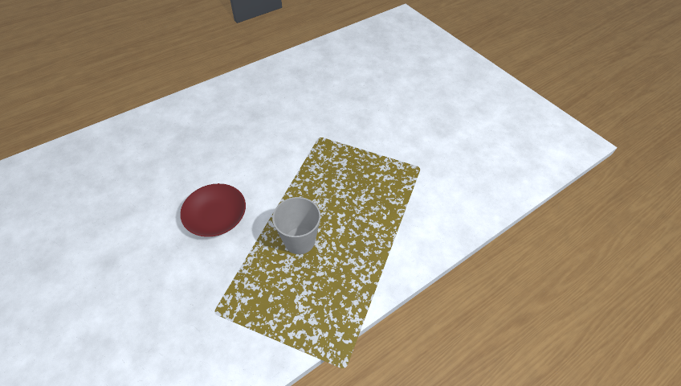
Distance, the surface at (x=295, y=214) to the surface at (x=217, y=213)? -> Approximately 18.1 cm.
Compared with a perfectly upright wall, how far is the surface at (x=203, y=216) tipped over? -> Approximately 90°.
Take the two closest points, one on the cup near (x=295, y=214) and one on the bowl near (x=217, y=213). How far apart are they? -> Approximately 8.8 cm.
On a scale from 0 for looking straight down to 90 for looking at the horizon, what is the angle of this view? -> Approximately 37°.
